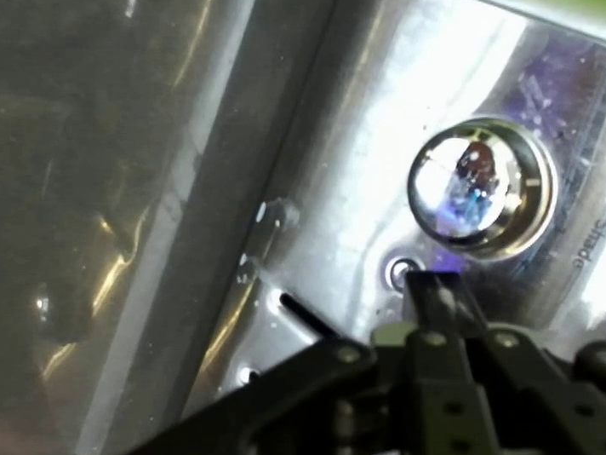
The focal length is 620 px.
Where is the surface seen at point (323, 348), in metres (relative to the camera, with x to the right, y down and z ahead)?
(0.004, 0.024, 0.121)

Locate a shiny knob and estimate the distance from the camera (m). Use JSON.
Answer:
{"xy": [482, 187], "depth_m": 0.165}

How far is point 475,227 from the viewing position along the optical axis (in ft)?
0.549

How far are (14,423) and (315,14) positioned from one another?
0.646 ft

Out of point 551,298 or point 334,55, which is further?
point 334,55

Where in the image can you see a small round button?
(401,272)

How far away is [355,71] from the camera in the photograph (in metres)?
0.205

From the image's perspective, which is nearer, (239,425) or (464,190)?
(239,425)

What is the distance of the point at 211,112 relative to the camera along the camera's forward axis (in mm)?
233

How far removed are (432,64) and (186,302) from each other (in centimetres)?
14.4

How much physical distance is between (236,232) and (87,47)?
0.090 m

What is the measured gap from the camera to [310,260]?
0.714 feet

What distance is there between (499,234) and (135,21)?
0.131 m

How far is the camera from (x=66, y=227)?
222 mm

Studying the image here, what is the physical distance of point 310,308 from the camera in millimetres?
218

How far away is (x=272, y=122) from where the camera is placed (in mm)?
246

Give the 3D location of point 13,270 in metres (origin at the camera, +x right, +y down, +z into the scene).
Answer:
(-0.099, 0.015, 0.217)

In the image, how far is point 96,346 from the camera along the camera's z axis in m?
0.255
